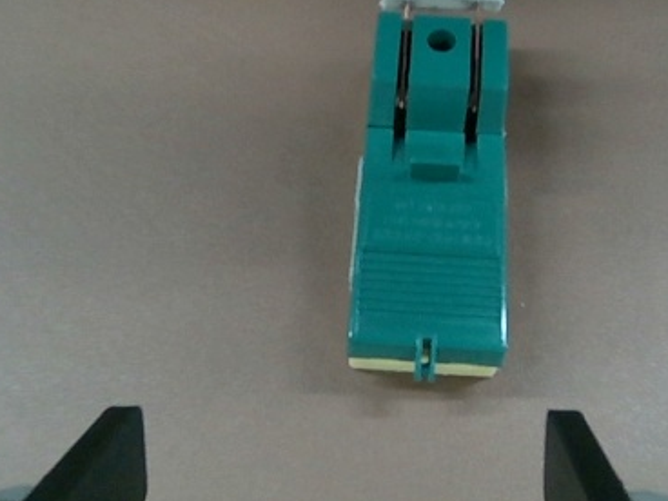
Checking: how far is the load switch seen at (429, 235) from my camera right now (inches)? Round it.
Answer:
approximately 8 inches
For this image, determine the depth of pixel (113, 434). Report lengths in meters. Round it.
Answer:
approximately 0.14 meters
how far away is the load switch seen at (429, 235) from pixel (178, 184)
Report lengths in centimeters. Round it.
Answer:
approximately 9 centimeters
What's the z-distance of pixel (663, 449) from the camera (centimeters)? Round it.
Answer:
approximately 20 centimeters
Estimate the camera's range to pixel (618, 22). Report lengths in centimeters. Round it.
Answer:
approximately 27 centimeters
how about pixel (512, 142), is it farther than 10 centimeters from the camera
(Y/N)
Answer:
Y
